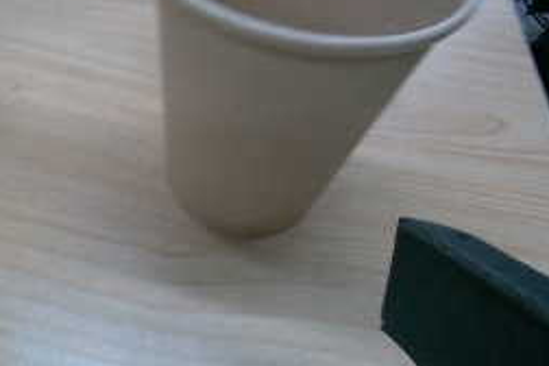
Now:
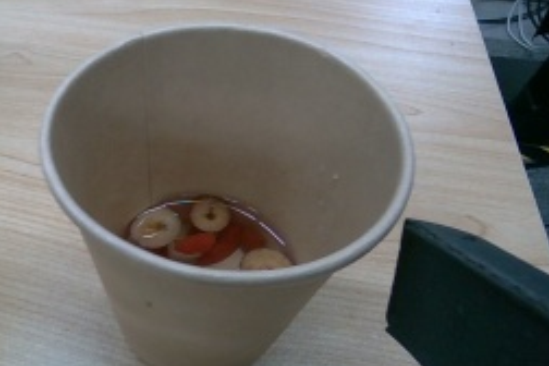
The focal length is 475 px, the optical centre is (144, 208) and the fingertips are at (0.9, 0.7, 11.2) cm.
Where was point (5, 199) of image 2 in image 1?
[53, 85]
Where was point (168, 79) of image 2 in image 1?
out of view
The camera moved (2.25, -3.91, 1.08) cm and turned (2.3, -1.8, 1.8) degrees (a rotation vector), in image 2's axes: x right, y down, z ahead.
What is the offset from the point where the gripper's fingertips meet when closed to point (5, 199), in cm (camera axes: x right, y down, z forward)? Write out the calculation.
Same point in image 1: (53, 85)
Lens distortion: small
Corrected for the turn = (53, 85) rotated by (-2.3, 1.8, -1.8) degrees = (66, 108)
Disparity in y = 108 - 199 = -91 px
Pixels from centre = 108 - 208 = -100 px
Depth = (focal length * move down - pixels from centre * move ahead) / disparity = (475 * (-3.91) - (-100) * 1.08) / (-91) = (-1857.25 - (-108)) / (-91) = -1749.25 / (-91) = 19.2 cm
Right of the camera = (x - centre x) * depth / focal length = (5 - 144) * 19.2 / 475 = -5.6 cm
Down from the camera = (y - centre y) * depth / focal length = (199 - 208) * 19.2 / 475 = -0.4 cm
Offset = (right, down, depth) - fingertips = (-5.6, -0.4, 19.2) - (0.9, 0.7, 11.2) = (-6.5, -1.1, 8.0) cm
If I closed now, would that point be between the fingertips? no
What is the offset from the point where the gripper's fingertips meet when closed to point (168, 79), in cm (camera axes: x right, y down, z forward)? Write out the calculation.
Same point in image 1: out of view, so can't triangulate
Depth: about 12.8 cm
Right of the camera = (x - centre x) * depth / focal length = (168 - 144) * 12.8 / 475 = 0.6 cm
Down from the camera = (y - centre y) * depth / focal length = (79 - 208) * 12.8 / 475 = -3.5 cm
Offset = (right, down, depth) - fingertips = (0.6, -3.5, 12.8) - (0.9, 0.7, 11.2) = (-0.3, -4.2, 1.6) cm
If I closed now, would that point be between the fingertips? no
